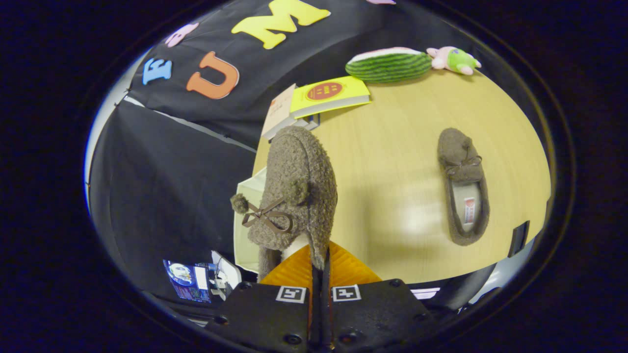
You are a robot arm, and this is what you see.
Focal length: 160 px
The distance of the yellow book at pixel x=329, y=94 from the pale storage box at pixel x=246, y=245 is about 59.7 cm.
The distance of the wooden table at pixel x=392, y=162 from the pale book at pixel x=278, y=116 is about 44.2 cm.
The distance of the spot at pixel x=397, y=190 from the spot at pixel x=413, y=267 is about 19.4 cm.
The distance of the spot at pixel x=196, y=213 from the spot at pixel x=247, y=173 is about 52.9 cm.
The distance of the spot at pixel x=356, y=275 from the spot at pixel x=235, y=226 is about 39.4 cm.
